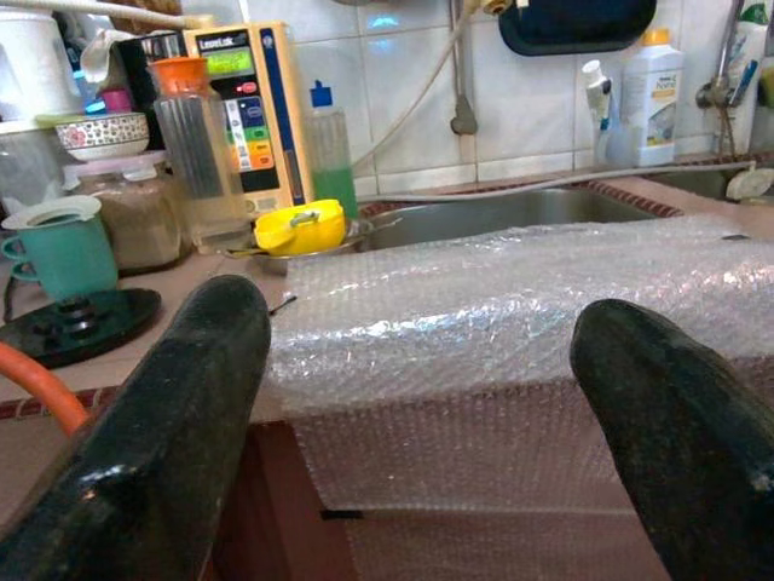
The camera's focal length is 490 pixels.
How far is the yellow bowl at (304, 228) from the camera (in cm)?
57.7
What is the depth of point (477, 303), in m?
0.410
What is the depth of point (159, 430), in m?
0.059
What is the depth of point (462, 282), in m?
0.447
